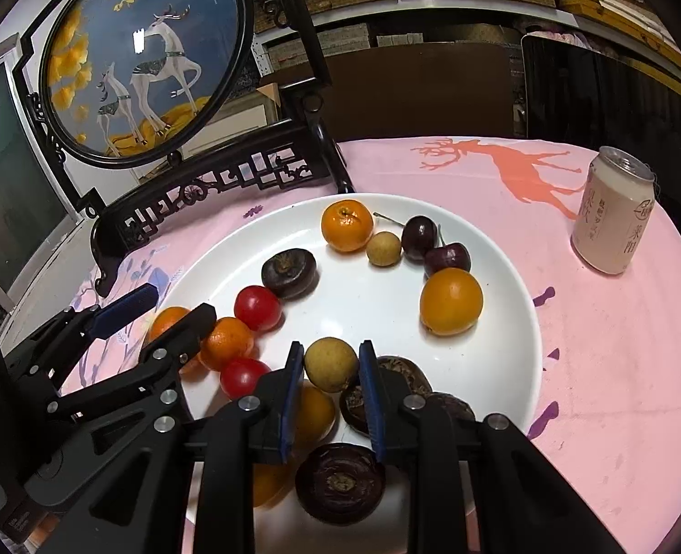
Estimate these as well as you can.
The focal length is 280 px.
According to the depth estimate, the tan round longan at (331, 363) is 110 mm from the camera.
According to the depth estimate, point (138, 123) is 227 mm from the camera.
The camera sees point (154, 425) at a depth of 59 mm.
